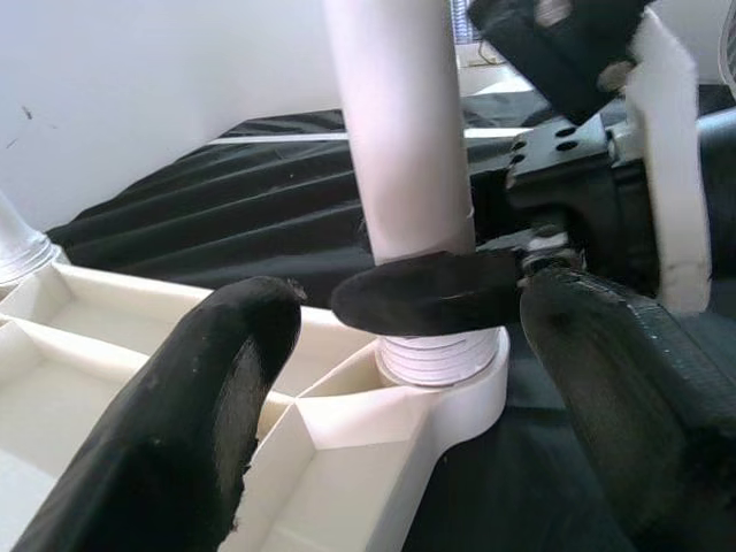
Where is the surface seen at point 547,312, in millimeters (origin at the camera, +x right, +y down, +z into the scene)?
(33, 6, 90)

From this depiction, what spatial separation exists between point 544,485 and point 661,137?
15.5 centimetres

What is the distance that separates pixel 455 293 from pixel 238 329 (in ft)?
0.231

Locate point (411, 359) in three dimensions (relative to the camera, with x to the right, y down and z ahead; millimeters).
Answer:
(15, 32, 189)

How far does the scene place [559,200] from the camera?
131 mm

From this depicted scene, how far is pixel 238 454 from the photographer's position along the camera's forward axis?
6.9 centimetres

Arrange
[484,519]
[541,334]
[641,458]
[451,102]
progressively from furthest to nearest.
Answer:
[484,519] → [451,102] → [541,334] → [641,458]

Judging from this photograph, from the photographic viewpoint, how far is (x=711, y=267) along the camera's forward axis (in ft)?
0.389

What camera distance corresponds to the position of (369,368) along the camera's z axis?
0.708 ft

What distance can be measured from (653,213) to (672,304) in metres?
0.024

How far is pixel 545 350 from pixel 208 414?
0.210 ft

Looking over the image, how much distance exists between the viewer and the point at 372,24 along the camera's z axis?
128mm

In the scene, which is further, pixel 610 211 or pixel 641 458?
pixel 610 211

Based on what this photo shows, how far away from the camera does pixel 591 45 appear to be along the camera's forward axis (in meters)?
0.104

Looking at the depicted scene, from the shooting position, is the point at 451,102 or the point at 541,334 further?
the point at 451,102

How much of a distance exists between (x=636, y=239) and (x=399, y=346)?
94 mm

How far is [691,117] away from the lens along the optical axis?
0.106 m

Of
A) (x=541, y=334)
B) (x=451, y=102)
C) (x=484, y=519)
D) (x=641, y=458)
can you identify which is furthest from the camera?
(x=484, y=519)

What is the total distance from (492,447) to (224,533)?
0.179m

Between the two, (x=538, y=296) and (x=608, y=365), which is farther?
(x=538, y=296)

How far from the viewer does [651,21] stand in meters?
0.101

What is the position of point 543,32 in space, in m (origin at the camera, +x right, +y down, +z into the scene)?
(0.039, -0.056, 0.106)

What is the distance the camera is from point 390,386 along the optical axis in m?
0.203
